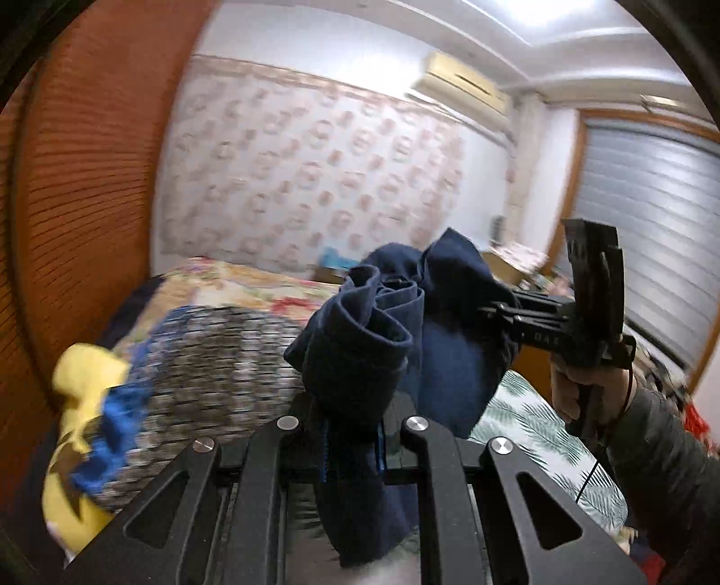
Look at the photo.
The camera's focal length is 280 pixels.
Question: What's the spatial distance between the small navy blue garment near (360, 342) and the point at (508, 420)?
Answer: 0.41 m

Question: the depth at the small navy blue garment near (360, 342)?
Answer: 0.08 m

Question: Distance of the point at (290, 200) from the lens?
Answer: 1.77 m

